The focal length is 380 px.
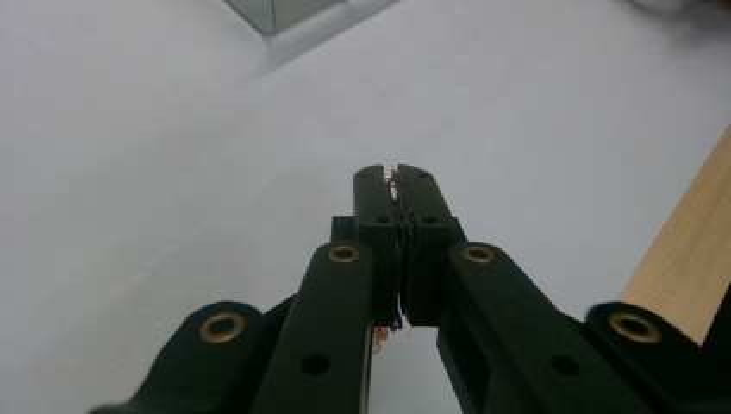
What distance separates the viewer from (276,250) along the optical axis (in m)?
0.161

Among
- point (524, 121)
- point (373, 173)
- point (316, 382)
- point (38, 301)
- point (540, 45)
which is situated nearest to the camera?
point (316, 382)

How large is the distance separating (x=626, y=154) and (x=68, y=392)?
0.292 metres

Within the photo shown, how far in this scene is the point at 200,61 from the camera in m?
0.198

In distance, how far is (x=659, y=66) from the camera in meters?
0.265

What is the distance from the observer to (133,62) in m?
0.190

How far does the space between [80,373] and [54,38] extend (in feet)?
0.542

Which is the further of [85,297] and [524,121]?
[524,121]

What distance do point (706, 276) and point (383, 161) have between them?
0.180 metres

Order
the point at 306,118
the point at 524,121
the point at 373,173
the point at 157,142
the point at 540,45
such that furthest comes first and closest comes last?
the point at 540,45
the point at 524,121
the point at 306,118
the point at 157,142
the point at 373,173

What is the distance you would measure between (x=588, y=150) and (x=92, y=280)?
0.841 feet

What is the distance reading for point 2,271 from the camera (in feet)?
0.457

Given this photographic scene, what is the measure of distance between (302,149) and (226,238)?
5.7cm

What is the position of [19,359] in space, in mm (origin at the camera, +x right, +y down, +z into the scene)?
(-119, 53, 129)

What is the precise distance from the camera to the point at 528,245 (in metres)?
0.184

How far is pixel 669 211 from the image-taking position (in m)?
0.210

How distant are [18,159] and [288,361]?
179 mm

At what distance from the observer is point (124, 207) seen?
157 millimetres

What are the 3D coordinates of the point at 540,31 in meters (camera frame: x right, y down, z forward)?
(0.122, -0.122, 0.259)

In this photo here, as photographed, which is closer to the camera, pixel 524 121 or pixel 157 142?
pixel 157 142

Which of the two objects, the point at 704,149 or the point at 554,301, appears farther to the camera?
the point at 704,149

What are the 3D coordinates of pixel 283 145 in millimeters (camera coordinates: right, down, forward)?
(-40, -30, 184)

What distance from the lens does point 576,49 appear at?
258 mm
